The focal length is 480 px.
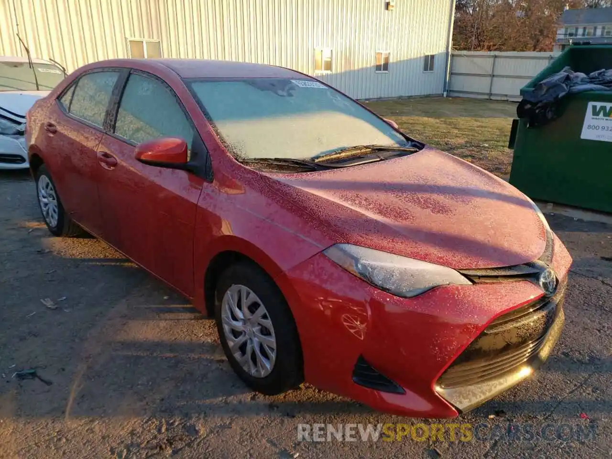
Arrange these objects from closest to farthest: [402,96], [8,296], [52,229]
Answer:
[8,296], [52,229], [402,96]

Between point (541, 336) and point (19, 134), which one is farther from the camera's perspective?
point (19, 134)

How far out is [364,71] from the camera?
64.1ft

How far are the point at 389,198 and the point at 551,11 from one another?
3963cm

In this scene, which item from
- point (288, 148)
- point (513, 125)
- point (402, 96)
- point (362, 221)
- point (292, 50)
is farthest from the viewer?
point (402, 96)

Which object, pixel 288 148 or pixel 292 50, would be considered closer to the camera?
pixel 288 148

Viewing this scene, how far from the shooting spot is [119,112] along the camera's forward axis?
3438mm

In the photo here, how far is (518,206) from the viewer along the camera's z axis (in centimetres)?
274

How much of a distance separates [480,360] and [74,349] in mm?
2340

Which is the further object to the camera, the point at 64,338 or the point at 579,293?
the point at 579,293

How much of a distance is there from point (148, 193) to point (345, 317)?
1.62m

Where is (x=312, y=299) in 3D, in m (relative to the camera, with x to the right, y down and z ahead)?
(0.03, 0.30, 2.06)

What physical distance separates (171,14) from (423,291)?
1343 cm

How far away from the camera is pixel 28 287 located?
12.1 feet

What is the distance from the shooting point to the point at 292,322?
221cm

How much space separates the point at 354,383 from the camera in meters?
2.08

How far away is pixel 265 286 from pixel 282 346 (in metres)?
0.30

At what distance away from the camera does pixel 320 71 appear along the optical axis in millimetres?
17734

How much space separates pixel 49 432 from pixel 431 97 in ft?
77.0

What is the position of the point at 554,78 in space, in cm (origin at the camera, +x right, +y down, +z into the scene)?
(278, -169, 537)

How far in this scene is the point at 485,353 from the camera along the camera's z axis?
2.04 metres

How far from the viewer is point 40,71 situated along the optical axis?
8500mm

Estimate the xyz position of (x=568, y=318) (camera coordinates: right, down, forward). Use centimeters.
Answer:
(185, 63, 337)
